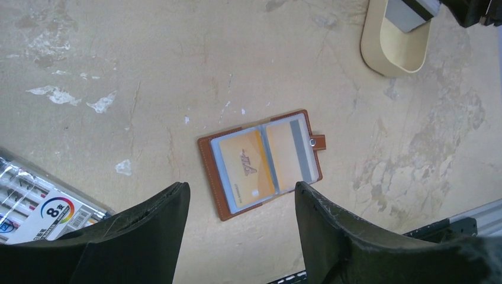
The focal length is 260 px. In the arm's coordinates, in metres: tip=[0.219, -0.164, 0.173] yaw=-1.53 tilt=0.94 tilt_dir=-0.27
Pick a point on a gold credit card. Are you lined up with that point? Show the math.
Gold credit card: pixel (245, 168)
Going straight down, the gripper lands at: (194, 171)
Gap right in the image ≈ 0.061 m
Gap up in the image ≈ 0.003 m
Image right, in the arm's axes = (cos(yaw), sin(yaw)) = (cos(-1.53), sin(-1.53)) = (0.041, -0.999)
Image up, in the arm's axes = (-sin(yaw), cos(yaw)) = (0.999, 0.041)
Move = gap right · image right + gap up · image up = 0.061 · (0.041, -0.999) + 0.003 · (0.999, 0.041) = (0.005, -0.061) m
Target = tip + move = (0.219, -0.164) + (0.005, -0.061) = (0.224, -0.225) m
Distance to move = √(0.005² + (-0.061)²) = 0.061 m
Lined up (within 0.02 m)? 0.061 ≥ 0.02, so no
